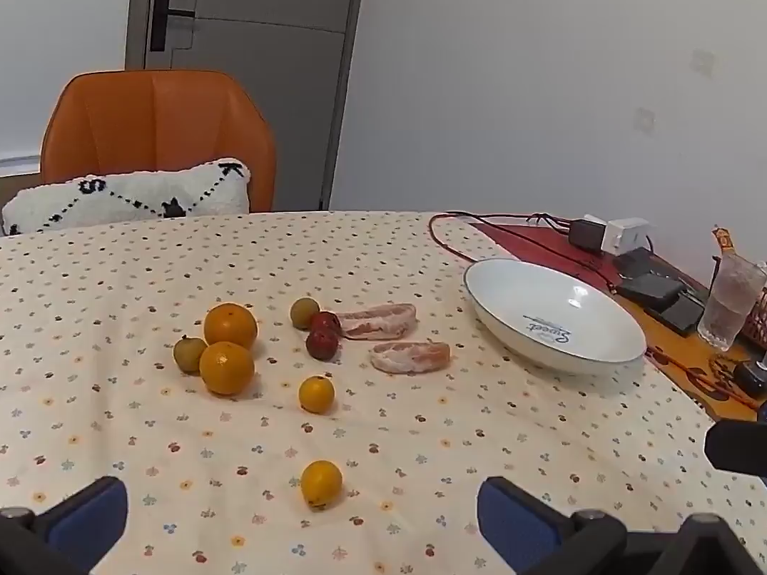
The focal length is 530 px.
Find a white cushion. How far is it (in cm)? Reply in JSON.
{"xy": [214, 186], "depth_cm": 96.9}
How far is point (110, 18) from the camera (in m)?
1.486
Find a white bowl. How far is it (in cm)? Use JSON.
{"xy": [544, 314], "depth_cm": 54.2}
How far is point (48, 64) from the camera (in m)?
1.490
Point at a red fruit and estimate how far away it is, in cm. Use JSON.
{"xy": [321, 344], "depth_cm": 41.8}
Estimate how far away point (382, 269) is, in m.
0.591
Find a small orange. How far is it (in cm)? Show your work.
Pixel: (226, 363)
Endpoints: (199, 368), (254, 368)
Span in the image = 254 − 199 = 55 px
True span ≈ 3.8 cm
Depth = focal length × true span / span in the image = 530 × 3.8 / 55 = 36.6 cm
